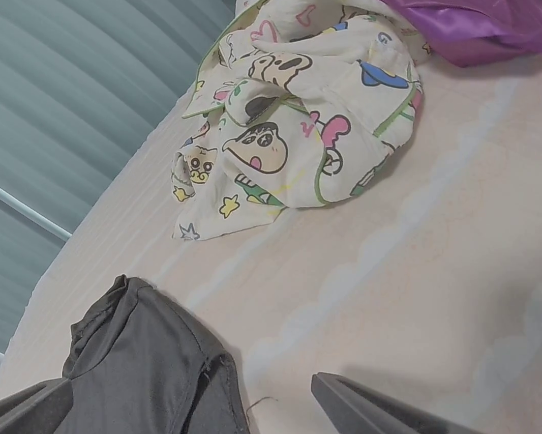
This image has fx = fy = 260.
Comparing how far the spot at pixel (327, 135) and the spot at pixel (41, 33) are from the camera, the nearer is the spot at pixel (327, 135).
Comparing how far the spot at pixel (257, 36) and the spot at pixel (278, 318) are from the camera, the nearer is the spot at pixel (278, 318).
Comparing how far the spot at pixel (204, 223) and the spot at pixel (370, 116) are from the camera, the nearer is the spot at pixel (370, 116).
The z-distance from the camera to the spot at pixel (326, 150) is 0.17 m.
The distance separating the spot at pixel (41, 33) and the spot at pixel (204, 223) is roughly 1.52 m.
